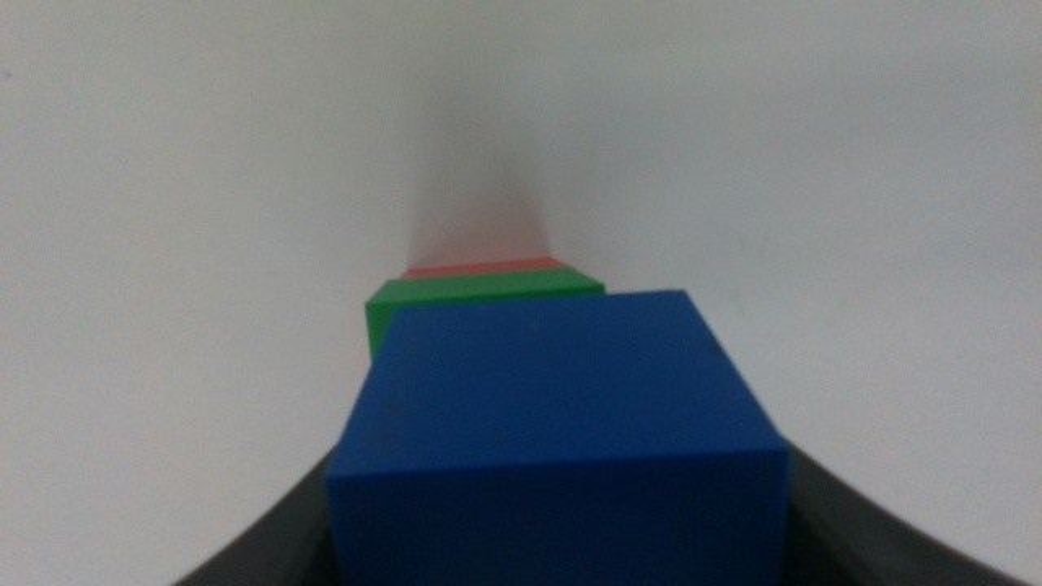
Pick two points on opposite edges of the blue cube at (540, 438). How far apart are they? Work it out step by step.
Actual span ≈ 5.3 cm
Endpoints: (342, 438), (780, 438)
Span in the image = 780 − 342 = 438 px
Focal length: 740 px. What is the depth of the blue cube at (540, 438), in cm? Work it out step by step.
Distance from the camera = focal length × actual span / span in the image = 740 × 5.3 / 438 = 9.0 cm
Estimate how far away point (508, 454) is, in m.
0.08
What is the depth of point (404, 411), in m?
0.09
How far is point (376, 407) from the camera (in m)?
0.10
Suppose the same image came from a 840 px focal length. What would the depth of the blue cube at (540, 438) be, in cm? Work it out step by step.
Distance from the camera = focal length × actual span / span in the image = 840 × 5.3 / 438 = 10.2 cm
